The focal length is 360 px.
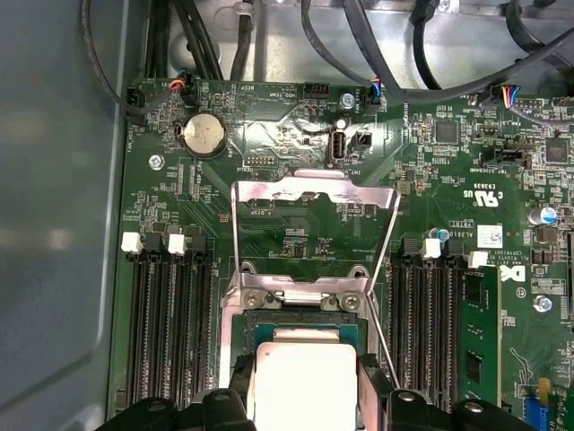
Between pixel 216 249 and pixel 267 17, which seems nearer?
pixel 216 249

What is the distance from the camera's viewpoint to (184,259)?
165mm

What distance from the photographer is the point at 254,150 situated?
17.9cm

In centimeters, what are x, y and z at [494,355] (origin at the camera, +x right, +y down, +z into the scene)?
(8.5, 5.5, 14.3)

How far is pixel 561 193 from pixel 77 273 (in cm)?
23.2

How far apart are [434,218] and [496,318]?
2.15 inches

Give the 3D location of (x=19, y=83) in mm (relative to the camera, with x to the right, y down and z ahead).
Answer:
(-82, -42, 109)

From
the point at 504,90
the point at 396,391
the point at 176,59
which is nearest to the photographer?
the point at 396,391

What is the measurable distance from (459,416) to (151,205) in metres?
0.15

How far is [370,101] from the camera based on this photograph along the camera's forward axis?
0.559ft

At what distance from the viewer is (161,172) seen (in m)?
0.18

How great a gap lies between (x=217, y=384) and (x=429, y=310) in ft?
0.35

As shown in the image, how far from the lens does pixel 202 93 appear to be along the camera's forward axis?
0.18 metres

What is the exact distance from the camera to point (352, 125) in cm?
18.1

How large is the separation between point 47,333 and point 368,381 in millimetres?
117

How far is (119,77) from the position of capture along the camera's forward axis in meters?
0.17

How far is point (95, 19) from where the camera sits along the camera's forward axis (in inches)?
5.88

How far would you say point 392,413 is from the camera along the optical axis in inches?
3.81

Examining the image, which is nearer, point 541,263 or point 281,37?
point 541,263

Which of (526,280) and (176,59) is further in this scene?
(176,59)

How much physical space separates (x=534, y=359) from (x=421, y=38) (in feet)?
0.57

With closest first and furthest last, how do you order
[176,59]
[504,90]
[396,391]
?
1. [396,391]
2. [504,90]
3. [176,59]

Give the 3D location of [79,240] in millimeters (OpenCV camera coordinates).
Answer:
(-84, 9, 145)
